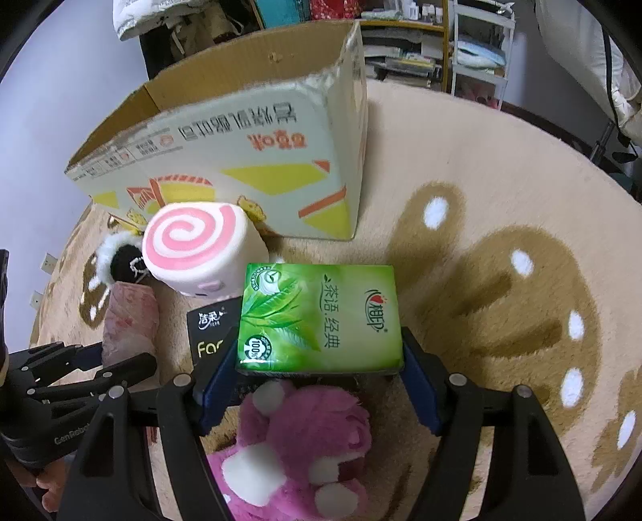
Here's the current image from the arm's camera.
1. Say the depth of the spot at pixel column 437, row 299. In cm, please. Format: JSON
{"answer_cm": 13.6}
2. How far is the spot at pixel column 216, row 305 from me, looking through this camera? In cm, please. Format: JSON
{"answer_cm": 14.0}
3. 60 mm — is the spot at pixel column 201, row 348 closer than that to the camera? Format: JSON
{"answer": false}
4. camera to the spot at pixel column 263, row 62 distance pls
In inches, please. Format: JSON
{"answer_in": 6.4}
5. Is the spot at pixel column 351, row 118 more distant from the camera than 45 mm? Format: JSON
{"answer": true}
